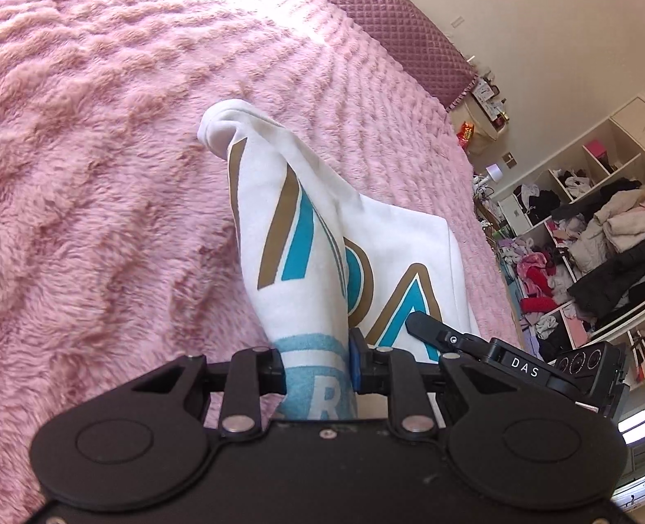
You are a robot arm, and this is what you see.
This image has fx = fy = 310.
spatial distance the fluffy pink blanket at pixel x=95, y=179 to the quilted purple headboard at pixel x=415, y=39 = 1.84 m
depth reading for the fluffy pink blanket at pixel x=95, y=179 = 0.17 m
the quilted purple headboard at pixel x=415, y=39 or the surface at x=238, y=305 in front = The surface at x=238, y=305
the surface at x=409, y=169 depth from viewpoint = 0.72 m
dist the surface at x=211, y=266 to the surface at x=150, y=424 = 0.18 m
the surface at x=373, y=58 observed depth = 1.24 m
